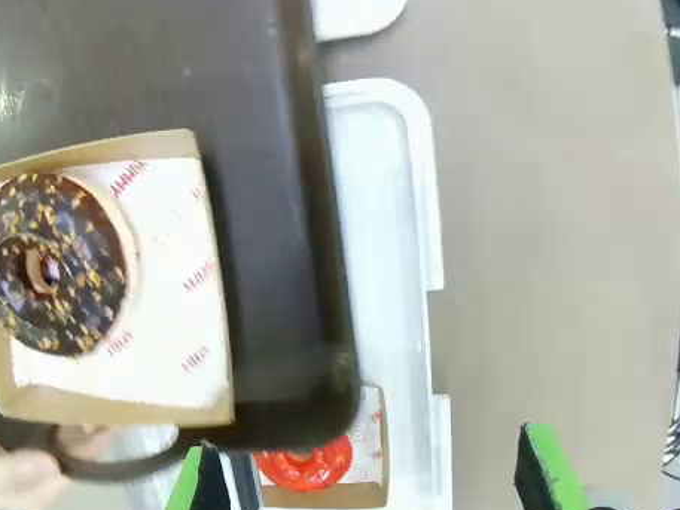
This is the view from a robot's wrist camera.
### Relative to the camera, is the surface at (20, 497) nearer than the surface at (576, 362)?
yes

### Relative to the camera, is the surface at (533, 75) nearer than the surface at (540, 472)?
no

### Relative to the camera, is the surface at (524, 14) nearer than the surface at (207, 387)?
no

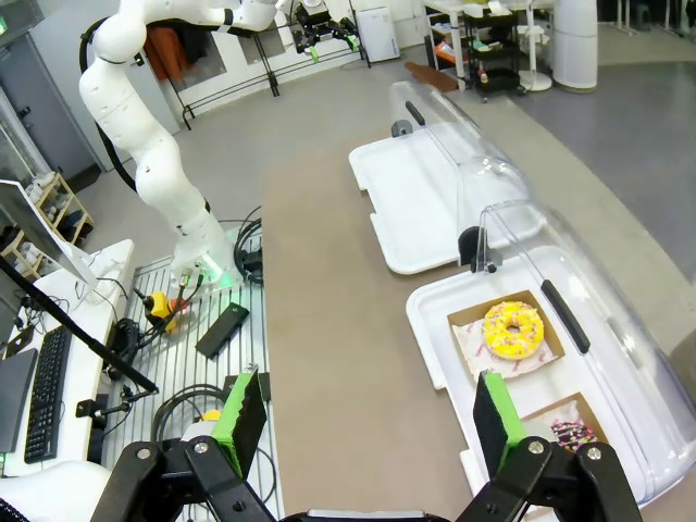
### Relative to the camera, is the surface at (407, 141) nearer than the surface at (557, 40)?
yes

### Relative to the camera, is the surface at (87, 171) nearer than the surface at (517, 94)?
no

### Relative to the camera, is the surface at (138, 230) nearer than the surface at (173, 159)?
no

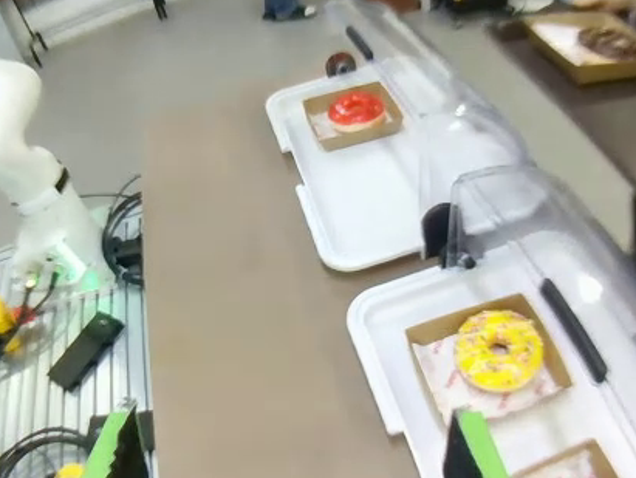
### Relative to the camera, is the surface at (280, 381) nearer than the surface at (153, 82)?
yes

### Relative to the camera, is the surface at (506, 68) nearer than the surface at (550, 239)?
no

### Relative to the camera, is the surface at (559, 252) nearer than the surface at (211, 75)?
yes

